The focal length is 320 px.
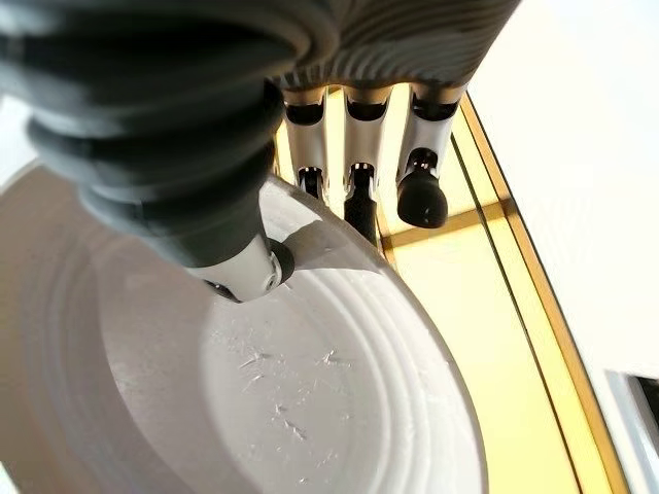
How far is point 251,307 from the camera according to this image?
148 millimetres

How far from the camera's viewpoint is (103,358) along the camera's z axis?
6.29 inches

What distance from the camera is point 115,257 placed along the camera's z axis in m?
0.149

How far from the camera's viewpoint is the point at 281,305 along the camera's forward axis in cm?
14.2

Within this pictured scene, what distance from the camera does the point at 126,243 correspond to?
0.481 feet

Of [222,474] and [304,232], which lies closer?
[304,232]

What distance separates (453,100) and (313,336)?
105 millimetres

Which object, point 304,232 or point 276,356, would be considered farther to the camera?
point 276,356

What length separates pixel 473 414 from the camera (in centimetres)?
9.7

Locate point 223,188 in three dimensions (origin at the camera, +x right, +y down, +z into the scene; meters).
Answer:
(-0.017, -0.014, 0.060)

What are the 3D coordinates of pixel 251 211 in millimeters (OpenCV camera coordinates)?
(-14, -11, 71)

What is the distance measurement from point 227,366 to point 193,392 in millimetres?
23

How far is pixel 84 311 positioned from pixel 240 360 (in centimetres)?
7.6

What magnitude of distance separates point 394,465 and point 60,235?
0.544ft

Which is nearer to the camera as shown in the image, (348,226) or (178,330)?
(348,226)

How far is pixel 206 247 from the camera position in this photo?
0.069m

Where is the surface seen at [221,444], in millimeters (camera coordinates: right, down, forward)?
(-46, 90, 162)

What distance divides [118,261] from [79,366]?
54 mm

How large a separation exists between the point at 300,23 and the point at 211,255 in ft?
0.152

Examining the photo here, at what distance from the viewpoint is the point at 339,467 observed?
0.146 meters

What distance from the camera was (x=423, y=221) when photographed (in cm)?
13.0
